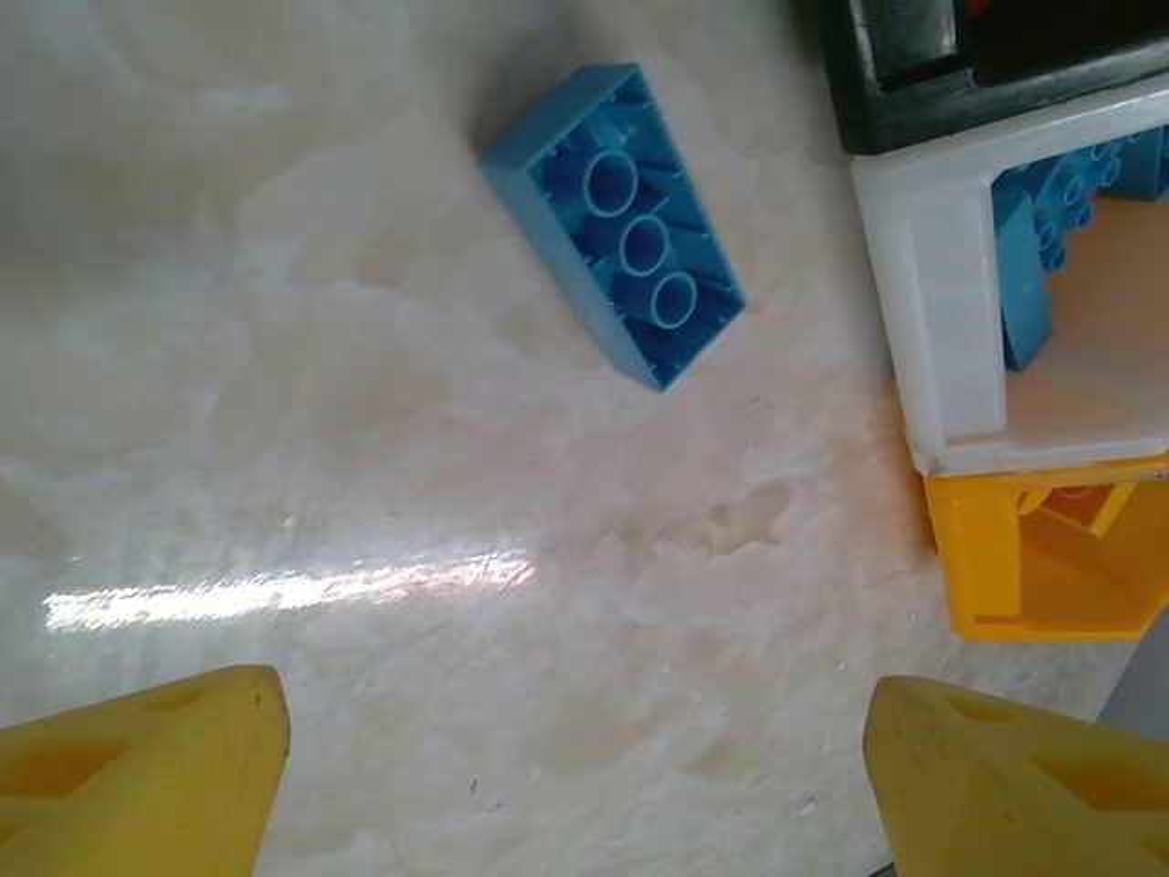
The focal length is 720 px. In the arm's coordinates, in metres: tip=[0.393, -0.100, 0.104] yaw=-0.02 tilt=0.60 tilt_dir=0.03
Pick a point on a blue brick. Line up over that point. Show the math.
Blue brick: at (1025, 296)
Where the gripper would land: (355, 461)
Error right in the image: about 0.201 m
Error up in the image: about 0.020 m
Image right, in the arm's axes = (cos(yaw), sin(yaw)) = (cos(-0.02), sin(-0.02)) = (1.000, -0.020)
Image up, in the arm's axes = (-sin(yaw), cos(yaw)) = (0.020, 1.000)
Move = error right * image right + error up * image up = 0.201 * (1.000, -0.020) + 0.020 * (0.020, 1.000) = (0.201, 0.016) m
Goal = tip + move = (0.393, -0.100) + (0.201, 0.016) = (0.594, -0.084) m
Length of the move = sqrt(0.201^2 + 0.016^2) = 0.202 m
Already lined up (within 0.02 m)? 0.202 >= 0.02, so no
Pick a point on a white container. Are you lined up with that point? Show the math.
White container: at (1089, 402)
Where the gripper would land: (355, 461)
Error right in the image: about 0.210 m
Error up in the image: about -0.010 m (as if seen from straight overhead; perspective puts the point's pixel above the landing spot)
Image right, in the arm's axes = (cos(yaw), sin(yaw)) = (cos(-0.02), sin(-0.02)) = (1.000, -0.020)
Image up, in the arm's axes = (-sin(yaw), cos(yaw)) = (0.020, 1.000)
Move = error right * image right + error up * image up = 0.210 * (1.000, -0.020) + (-0.010) * (0.020, 1.000) = (0.210, -0.014) m
Goal = tip + move = (0.393, -0.100) + (0.210, -0.014) = (0.603, -0.114) m
Length of the move = sqrt(0.210^2 + (-0.014)^2) = 0.210 m
Lined up (within 0.02 m)? 0.210 >= 0.02, so no
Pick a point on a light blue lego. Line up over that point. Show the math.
Light blue lego: at (587, 172)
Where the gripper would land: (355, 461)
Error right in the image: about 0.044 m
Error up in the image: about 0.060 m
Image right, in the arm's axes = (cos(yaw), sin(yaw)) = (cos(-0.02), sin(-0.02)) = (1.000, -0.020)
Image up, in the arm's axes = (-sin(yaw), cos(yaw)) = (0.020, 1.000)
Move = error right * image right + error up * image up = 0.044 * (1.000, -0.020) + 0.060 * (0.020, 1.000) = (0.045, 0.059) m
Goal = tip + move = (0.393, -0.100) + (0.045, 0.059) = (0.438, -0.041) m
Length of the move = sqrt(0.045^2 + 0.059^2) = 0.074 m
Already lined up (within 0.02 m)? 0.074 >= 0.02, so no
